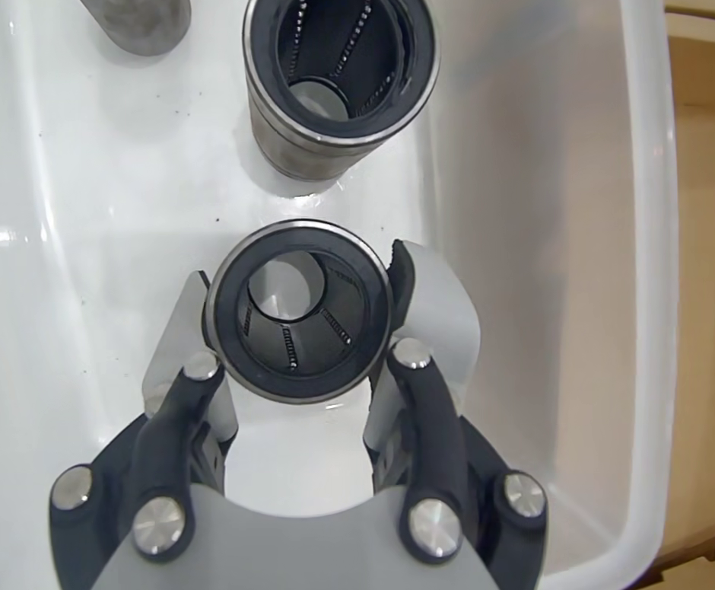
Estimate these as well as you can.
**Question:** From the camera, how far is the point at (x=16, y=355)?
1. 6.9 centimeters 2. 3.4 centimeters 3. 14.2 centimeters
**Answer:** 3. 14.2 centimeters

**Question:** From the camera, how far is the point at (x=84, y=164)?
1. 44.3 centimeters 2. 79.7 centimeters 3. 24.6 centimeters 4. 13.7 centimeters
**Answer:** 4. 13.7 centimeters

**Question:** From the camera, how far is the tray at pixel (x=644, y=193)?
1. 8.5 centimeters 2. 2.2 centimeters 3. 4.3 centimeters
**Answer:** 1. 8.5 centimeters

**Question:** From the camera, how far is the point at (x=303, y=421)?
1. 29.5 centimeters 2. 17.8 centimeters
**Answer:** 2. 17.8 centimeters

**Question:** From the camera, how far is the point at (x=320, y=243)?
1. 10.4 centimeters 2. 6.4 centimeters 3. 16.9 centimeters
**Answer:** 1. 10.4 centimeters

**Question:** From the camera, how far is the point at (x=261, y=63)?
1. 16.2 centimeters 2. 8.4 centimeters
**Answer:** 2. 8.4 centimeters

